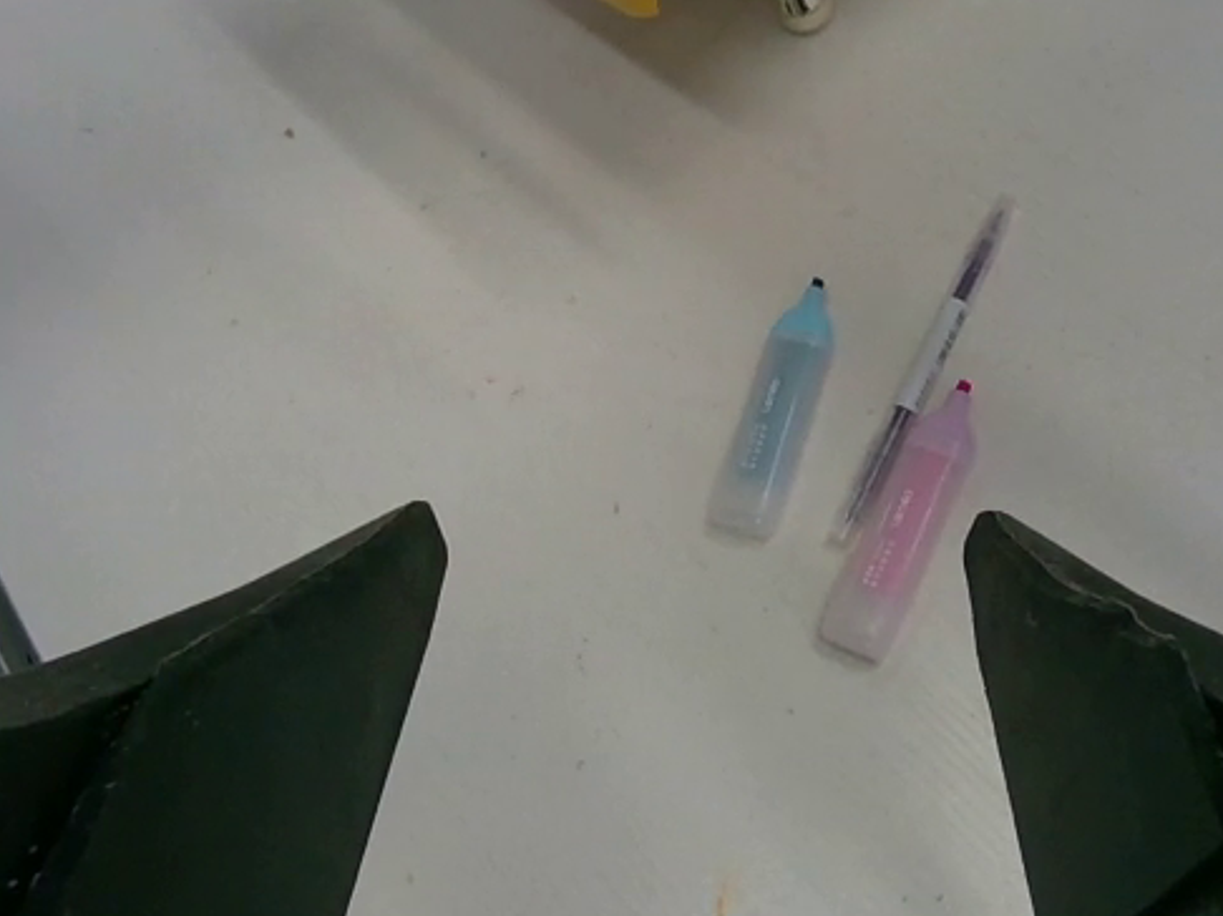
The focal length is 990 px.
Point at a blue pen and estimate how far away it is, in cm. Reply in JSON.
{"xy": [768, 446], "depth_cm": 35.1}
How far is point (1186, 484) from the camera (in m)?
0.331
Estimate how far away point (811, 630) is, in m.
0.332
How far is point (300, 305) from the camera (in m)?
0.428
